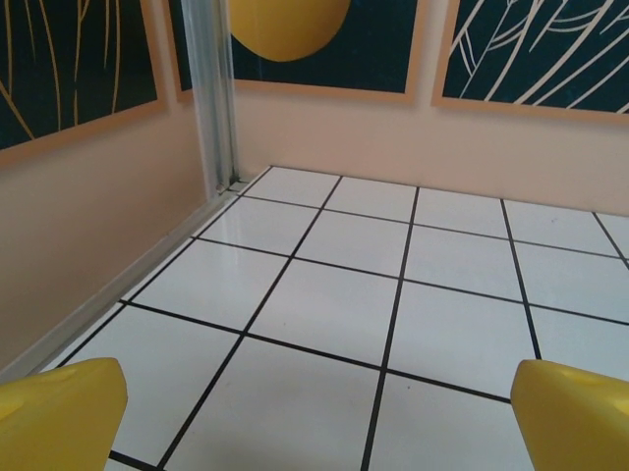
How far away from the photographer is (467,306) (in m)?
0.31

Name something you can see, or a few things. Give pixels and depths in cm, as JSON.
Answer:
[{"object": "corner post", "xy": [211, 93], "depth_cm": 48.7}, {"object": "side wall", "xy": [88, 226], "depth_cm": 35.0}]

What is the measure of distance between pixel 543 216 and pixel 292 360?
1.122 feet

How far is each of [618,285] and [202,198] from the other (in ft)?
1.53

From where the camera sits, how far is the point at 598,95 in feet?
1.29

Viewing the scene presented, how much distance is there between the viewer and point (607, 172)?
1.389 ft

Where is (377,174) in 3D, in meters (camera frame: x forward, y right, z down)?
(0.505, 0.085, -0.083)

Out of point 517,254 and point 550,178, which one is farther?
point 550,178

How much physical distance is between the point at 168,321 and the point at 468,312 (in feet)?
0.75

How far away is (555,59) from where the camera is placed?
388 mm

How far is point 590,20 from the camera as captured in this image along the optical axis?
0.37 m

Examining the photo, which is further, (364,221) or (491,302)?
(364,221)

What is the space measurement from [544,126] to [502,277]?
0.20m

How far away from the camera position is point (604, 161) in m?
0.42

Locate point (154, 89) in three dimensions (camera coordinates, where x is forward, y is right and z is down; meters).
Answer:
(0.412, -0.168, -0.158)

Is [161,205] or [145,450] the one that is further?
[161,205]

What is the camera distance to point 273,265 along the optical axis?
0.35 m

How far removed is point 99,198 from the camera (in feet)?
1.18
